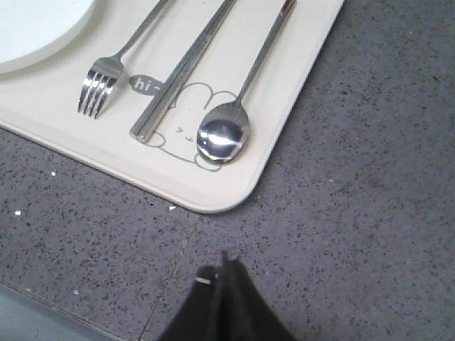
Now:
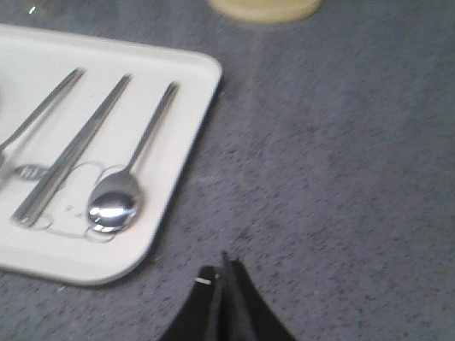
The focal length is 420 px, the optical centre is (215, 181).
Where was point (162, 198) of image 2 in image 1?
[271, 137]
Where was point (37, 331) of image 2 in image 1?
[151, 243]
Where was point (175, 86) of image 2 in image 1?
[292, 5]
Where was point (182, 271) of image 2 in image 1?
[281, 214]
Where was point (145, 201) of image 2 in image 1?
[252, 136]
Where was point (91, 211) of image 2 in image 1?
[201, 138]
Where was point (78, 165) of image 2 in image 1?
[188, 84]
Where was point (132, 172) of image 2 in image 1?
[241, 104]
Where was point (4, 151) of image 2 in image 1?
[121, 61]
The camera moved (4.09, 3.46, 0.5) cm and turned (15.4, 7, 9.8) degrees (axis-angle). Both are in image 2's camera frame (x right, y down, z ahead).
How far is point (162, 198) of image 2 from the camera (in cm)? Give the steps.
Same point in image 1: (271, 137)
Lens distortion: small
Without the rotation = (271, 137) rotated by (-15.4, -7, -9.8) degrees = (221, 246)
Shift in x = 221 - 162 = 59 px
Pixels from centre = 221 - 215 = 6 px
Depth = (focal length · move right - pixels from centre · move ahead) / shift = (420 · 4.09 - 6 · 0.5) / 59 = (1717.8 - 3) / 59 = 1714.8 / 59 = 29.1 cm
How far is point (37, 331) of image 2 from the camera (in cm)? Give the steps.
Same point in image 1: (151, 243)
Lens distortion: small
Without the rotation = (151, 243) rotated by (-15.4, -7, -9.8) degrees = (113, 386)
Shift in x = 113 - 37 = 76 px
Pixels from centre = 113 - 215 = -102 px
Depth = (focal length · move right - pixels from centre · move ahead) / shift = (420 · 4.09 - (-102) · 0.5) / 76 = (1717.8 - (-51)) / 76 = 1768.8 / 76 = 23.3 cm
